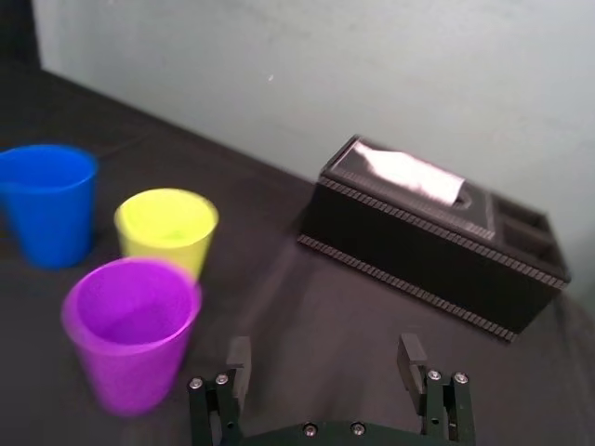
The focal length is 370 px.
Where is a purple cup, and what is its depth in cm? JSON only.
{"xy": [130, 330], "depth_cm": 24.0}
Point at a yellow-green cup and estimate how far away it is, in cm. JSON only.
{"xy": [167, 228], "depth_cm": 28.8}
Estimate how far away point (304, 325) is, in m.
0.317
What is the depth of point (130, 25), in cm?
79.9
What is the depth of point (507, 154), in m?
0.648
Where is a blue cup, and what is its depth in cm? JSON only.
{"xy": [49, 204], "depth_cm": 25.3}
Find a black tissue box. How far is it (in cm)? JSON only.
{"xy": [437, 241], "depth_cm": 33.7}
